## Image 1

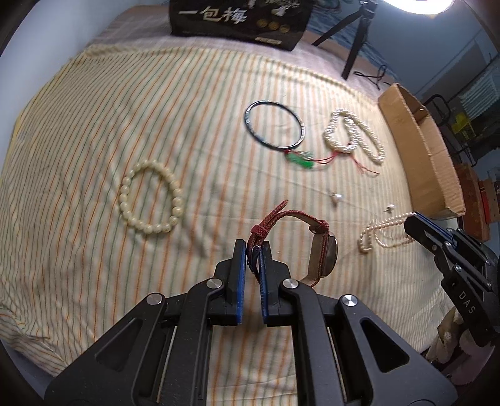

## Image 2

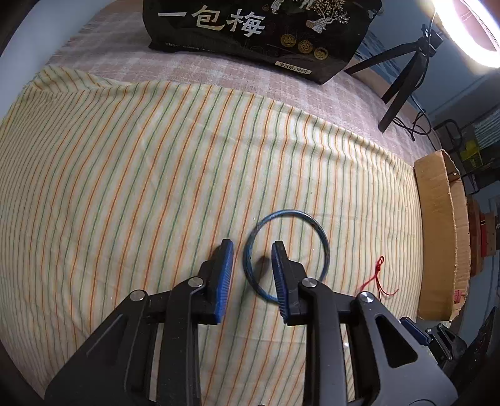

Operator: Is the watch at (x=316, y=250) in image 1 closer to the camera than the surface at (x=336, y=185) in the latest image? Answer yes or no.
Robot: Yes.
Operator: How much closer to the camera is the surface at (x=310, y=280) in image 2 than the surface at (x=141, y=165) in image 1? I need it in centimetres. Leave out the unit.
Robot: 7
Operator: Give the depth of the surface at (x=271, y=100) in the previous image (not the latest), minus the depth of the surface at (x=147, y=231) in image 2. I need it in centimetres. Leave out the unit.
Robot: 10
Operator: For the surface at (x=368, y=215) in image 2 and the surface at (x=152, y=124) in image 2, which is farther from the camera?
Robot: surface at (x=368, y=215) in image 2
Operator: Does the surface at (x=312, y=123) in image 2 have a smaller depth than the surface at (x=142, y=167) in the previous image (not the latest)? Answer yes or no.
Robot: No.
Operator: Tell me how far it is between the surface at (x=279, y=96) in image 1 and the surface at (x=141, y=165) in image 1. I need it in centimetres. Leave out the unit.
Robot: 18
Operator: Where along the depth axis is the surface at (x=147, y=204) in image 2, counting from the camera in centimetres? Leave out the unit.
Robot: 11
